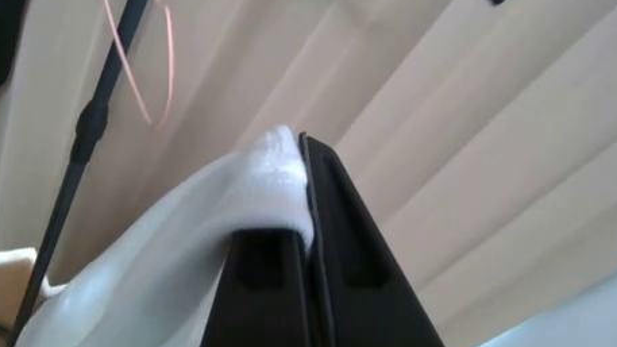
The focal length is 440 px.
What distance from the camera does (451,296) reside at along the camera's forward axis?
105.9 centimetres

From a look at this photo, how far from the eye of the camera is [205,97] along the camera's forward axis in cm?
80.3

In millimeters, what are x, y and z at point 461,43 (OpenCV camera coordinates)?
(235, -203, 707)

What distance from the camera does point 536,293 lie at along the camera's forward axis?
3.346ft

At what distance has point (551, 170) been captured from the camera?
2.722 ft

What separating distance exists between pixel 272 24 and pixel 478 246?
0.62 m

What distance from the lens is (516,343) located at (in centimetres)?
107.8

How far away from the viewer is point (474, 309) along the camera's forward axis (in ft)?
3.54

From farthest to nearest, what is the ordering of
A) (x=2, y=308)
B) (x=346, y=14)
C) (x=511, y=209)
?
(x=2, y=308) > (x=511, y=209) > (x=346, y=14)

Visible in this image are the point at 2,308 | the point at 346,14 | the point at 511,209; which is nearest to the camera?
the point at 346,14

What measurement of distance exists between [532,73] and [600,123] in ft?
0.51

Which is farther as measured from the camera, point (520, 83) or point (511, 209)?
point (511, 209)

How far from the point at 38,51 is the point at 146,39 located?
0.751 feet

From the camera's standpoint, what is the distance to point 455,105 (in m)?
0.77

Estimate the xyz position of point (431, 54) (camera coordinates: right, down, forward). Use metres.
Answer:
(0.194, -0.191, 0.721)

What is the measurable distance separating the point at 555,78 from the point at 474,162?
0.19 metres

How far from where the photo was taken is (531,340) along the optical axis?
104.8cm

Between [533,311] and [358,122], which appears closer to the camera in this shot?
[358,122]

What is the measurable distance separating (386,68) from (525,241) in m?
0.48

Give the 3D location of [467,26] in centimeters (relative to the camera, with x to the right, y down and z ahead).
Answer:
(24.0, -22.5, 69.1)

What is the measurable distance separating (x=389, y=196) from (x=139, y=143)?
1.702 ft

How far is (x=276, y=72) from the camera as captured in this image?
760 mm
